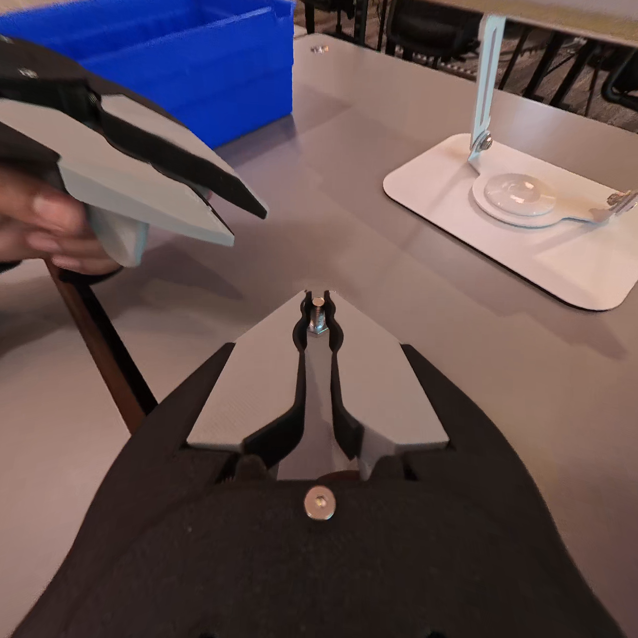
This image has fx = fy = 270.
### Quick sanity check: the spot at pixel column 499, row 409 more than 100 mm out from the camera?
Yes

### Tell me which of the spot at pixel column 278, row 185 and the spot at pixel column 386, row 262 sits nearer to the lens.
Looks like the spot at pixel column 386, row 262.

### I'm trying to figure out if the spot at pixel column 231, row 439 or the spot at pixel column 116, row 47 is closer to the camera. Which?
The spot at pixel column 231, row 439 is closer to the camera.

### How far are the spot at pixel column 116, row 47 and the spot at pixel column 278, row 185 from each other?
approx 309 mm

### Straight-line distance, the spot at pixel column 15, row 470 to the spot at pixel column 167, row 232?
The distance is about 200 mm.

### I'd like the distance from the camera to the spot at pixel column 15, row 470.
156 mm.

